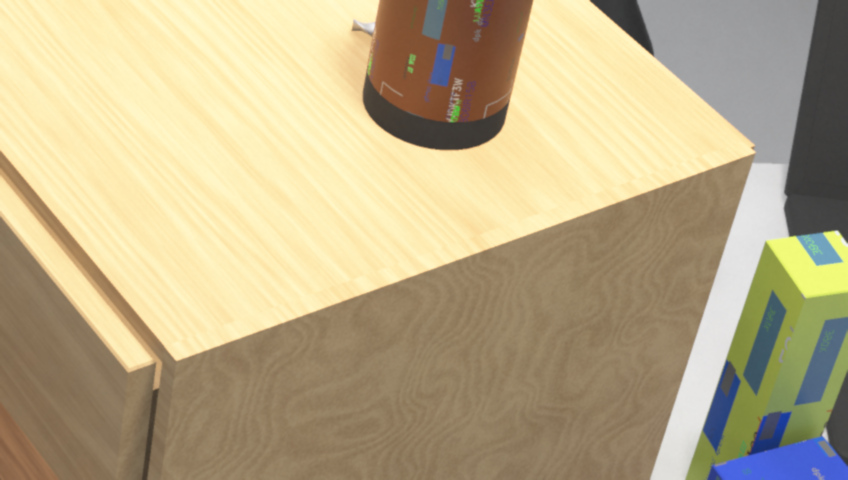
Find the real distance, not the image one, between the spot at (x=810, y=8) and the spot at (x=802, y=41). A rough figure will do. Spell it out.
=> eight centimetres
Which is the more distant of the spot at (x=242, y=410) and the spot at (x=802, y=41)?
=> the spot at (x=802, y=41)
Which is nearer to us in this shot, the spot at (x=671, y=65) or the spot at (x=557, y=46)?
=> the spot at (x=557, y=46)
Who's closer to the camera, the spot at (x=539, y=86) or the spot at (x=744, y=211)?
=> the spot at (x=539, y=86)
Find the distance between the spot at (x=810, y=8) and the camera. A rough figure will do. Spell it out.
=> three hundred fourteen centimetres
How far are the spot at (x=242, y=410) and the spot at (x=539, y=86) from each other? A rough figure will do. Spell it out.
=> twenty-one centimetres
